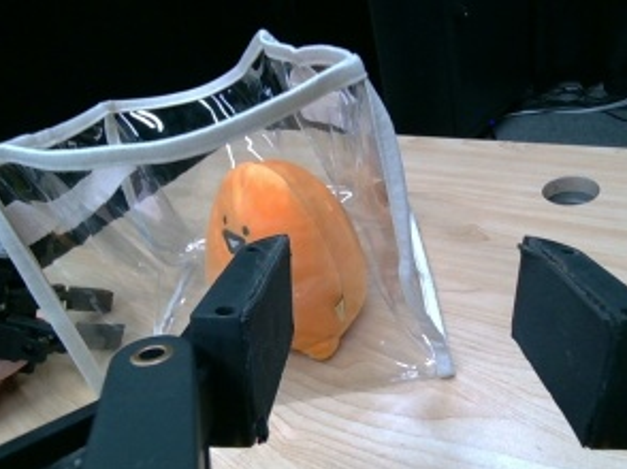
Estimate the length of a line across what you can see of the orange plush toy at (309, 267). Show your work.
Physical span ≈ 12.9 cm
Endpoints: (218, 192), (360, 308)
Span in pixels = sqrt((360 - 218)^2 + (308 - 192)^2) = 183 px
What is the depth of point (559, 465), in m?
0.249
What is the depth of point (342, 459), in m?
0.284
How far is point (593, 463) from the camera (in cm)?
24.6
